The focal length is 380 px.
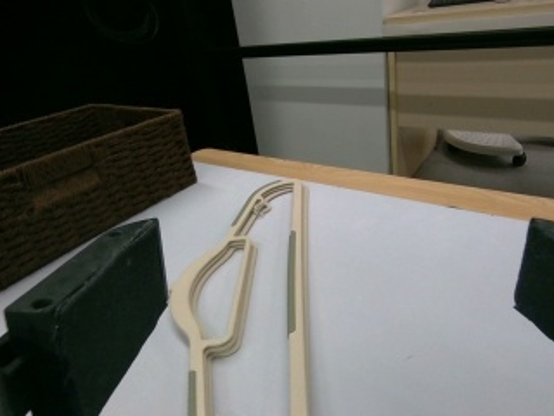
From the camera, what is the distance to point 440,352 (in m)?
0.270

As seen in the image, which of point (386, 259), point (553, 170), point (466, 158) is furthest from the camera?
point (466, 158)

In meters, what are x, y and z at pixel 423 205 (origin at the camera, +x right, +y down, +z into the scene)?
(0.178, -0.003, 0.445)

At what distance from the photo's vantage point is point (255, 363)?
0.970ft

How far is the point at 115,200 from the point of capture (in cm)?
52.5

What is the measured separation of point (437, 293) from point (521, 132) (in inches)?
48.72

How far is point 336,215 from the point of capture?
460 mm

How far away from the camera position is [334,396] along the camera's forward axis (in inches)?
10.16

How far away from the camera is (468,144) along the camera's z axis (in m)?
1.755

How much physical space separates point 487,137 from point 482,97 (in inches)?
21.14

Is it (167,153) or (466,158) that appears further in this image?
(466,158)

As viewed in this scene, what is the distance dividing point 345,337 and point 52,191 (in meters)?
0.379

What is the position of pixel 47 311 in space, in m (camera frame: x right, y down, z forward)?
(-0.038, 0.017, 0.065)

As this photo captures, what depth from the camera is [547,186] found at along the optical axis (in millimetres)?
1501

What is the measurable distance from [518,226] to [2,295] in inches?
22.33

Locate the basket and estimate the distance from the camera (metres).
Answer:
(68, 182), 0.475 metres

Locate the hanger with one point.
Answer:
(295,286)

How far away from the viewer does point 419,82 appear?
140.9 cm

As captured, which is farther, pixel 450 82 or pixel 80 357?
pixel 450 82
